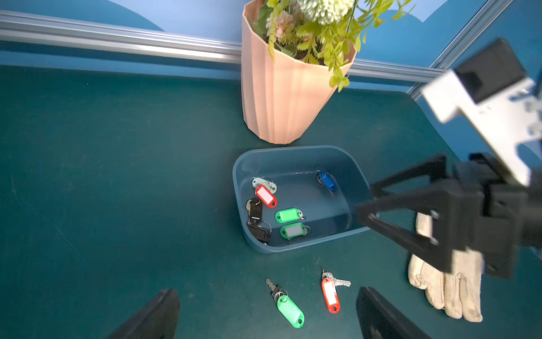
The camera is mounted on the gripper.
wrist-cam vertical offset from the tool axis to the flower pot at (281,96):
up by 59 mm
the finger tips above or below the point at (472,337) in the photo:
above
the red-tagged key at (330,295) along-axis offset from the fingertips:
124 mm
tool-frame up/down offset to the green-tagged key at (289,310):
down by 191 mm
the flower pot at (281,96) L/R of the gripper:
right
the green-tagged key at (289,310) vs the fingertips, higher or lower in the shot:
lower
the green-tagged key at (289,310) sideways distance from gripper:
right by 29 mm
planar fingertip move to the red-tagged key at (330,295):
right by 97 mm, down by 198 mm
